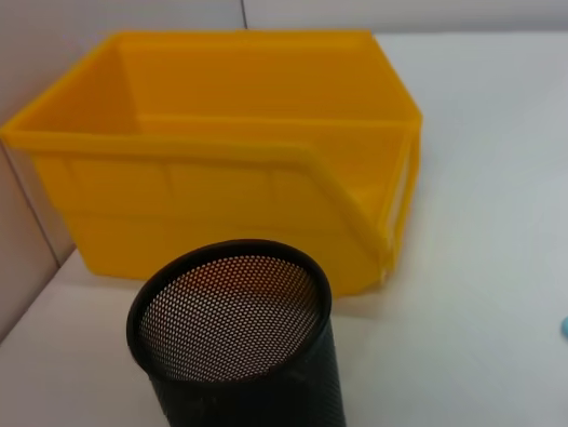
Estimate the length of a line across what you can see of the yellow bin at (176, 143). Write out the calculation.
Real size ≈ 24.2 cm
Edge pixels: (35, 163), (418, 163)
Size in pixels = 418 − 35 = 383 px
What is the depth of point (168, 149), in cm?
34.4
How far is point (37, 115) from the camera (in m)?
0.39
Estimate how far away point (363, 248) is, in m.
0.36
